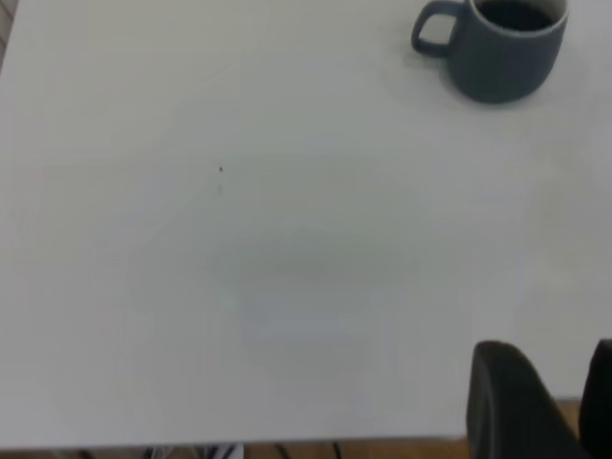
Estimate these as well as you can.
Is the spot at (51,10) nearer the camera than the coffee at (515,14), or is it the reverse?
The coffee at (515,14), by the look of it.

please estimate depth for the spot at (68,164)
Maybe 57.0 centimetres.

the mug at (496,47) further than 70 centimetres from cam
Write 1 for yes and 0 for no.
0

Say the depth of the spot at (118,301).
50.9 centimetres, roughly.

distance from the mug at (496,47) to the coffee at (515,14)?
7.8 centimetres or so.

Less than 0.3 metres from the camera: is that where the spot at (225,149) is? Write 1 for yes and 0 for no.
0

